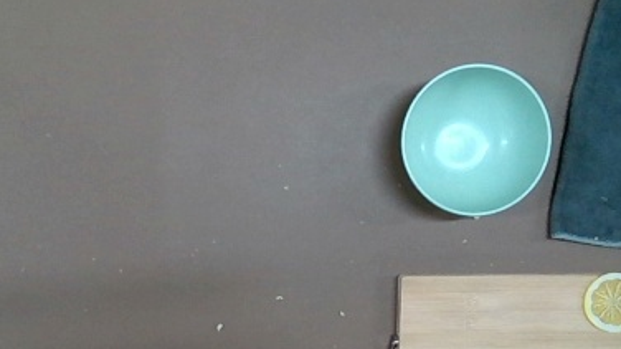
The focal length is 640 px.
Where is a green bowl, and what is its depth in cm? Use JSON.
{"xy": [476, 131], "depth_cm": 60.2}
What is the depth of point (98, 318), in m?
0.639
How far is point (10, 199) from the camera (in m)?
0.629
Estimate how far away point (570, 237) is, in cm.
61.9
